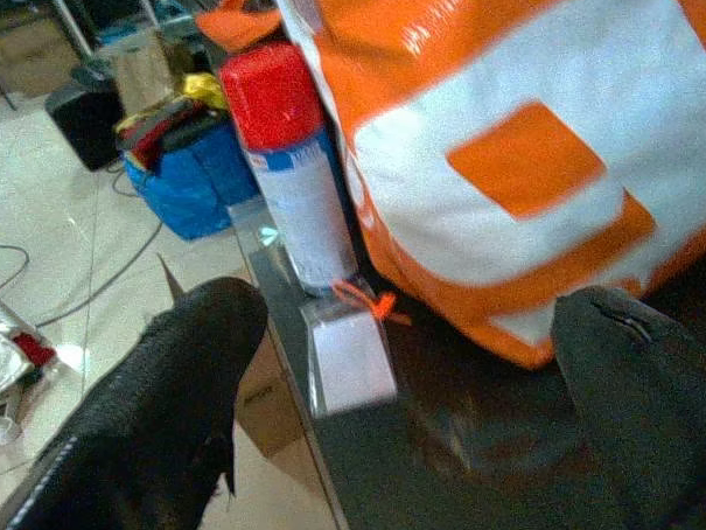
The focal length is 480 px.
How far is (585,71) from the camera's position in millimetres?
203

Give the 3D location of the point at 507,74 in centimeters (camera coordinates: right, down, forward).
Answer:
(6.5, -8.1, 19.9)

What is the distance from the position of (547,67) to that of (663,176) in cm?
9.8

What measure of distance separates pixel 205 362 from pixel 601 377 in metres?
0.066

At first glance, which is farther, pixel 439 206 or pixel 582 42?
pixel 439 206

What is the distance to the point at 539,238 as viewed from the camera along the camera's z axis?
0.811 ft

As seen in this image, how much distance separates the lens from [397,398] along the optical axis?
329 mm

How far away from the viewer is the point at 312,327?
1.273ft

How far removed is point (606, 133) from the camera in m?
0.219

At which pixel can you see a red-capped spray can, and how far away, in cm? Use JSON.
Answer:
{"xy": [293, 178], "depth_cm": 33.3}

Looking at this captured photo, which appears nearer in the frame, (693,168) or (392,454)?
(693,168)

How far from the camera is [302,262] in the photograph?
398 mm

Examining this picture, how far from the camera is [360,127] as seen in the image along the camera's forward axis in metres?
0.255

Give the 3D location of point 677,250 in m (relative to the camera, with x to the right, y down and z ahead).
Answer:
(0.199, -0.009, 0.285)

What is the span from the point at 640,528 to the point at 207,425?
67mm

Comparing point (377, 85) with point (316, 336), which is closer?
point (377, 85)

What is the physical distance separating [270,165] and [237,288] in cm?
24.9

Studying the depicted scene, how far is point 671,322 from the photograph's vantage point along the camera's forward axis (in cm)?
7.6
